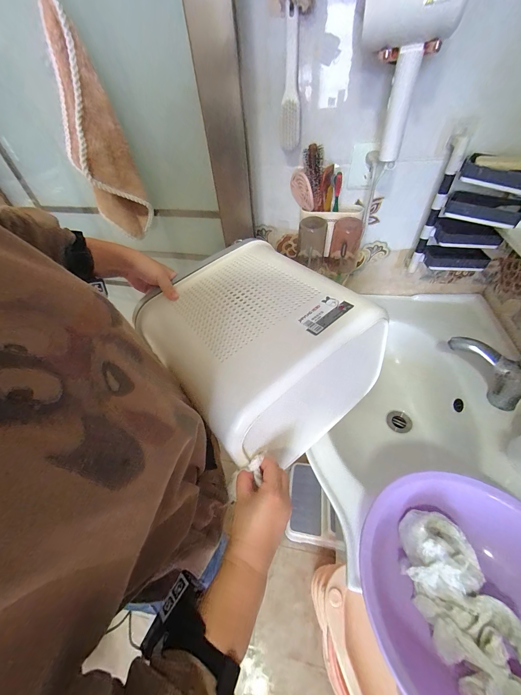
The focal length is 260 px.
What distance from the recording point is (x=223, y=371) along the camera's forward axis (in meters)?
0.346

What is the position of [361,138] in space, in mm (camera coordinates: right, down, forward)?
(190, -392, 481)

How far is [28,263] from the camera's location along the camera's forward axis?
20.7 centimetres

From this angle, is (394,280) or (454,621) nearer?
(454,621)

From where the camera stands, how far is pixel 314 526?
947 millimetres

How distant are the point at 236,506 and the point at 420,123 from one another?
2.117ft

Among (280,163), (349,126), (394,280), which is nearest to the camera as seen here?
(349,126)

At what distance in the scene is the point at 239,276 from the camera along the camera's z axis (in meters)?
0.489

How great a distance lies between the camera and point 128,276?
479 millimetres

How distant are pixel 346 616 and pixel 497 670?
265 millimetres

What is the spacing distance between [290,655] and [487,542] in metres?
0.943

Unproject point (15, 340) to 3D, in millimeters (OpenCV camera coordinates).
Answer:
(-160, -4, 167)

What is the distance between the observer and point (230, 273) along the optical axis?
0.505m

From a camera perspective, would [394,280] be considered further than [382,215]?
Yes

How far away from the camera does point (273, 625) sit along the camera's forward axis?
0.918 m

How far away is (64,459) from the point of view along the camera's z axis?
0.497 feet

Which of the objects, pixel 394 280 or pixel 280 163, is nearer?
pixel 280 163

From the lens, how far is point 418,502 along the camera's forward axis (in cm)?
37.5

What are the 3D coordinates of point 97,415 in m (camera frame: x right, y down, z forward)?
(-0.115, 0.048, 0.180)

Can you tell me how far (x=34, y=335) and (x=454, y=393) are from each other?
704 millimetres

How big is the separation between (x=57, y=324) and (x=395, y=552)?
0.497 metres

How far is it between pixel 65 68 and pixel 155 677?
76.3cm

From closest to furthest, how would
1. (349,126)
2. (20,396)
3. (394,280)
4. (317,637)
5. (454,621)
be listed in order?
(20,396)
(454,621)
(349,126)
(394,280)
(317,637)
